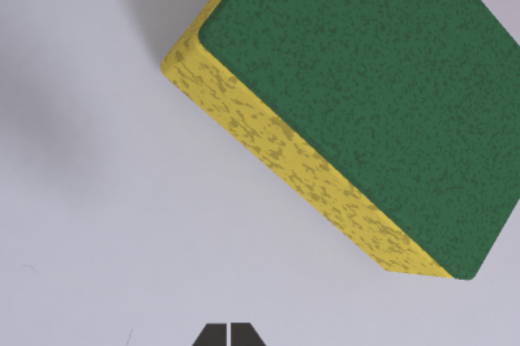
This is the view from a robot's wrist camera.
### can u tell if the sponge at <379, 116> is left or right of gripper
right

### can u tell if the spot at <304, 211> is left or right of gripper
right

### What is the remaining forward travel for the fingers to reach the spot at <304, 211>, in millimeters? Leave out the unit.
57

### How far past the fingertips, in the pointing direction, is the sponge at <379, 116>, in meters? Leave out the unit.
0.027

